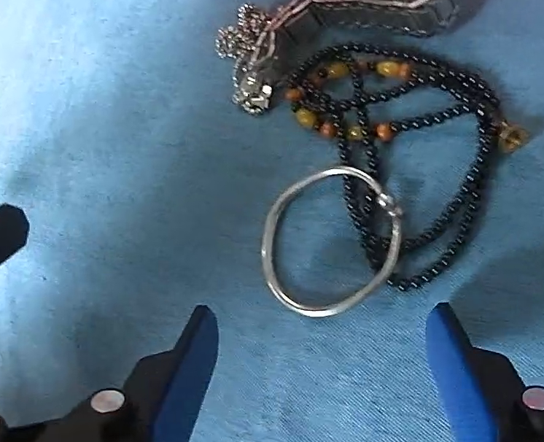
1. Which is further off, the spot at (31, 67) or the spot at (258, 262)?
the spot at (31, 67)
2. How far from the camera would you say the spot at (314, 328) is?
13.7 cm
3. am i right that the spot at (247, 399) is further from camera than the spot at (93, 324)
Answer yes or no.
no
4. Which is nearer in depth, the spot at (531, 191) or the spot at (140, 63)?
the spot at (531, 191)
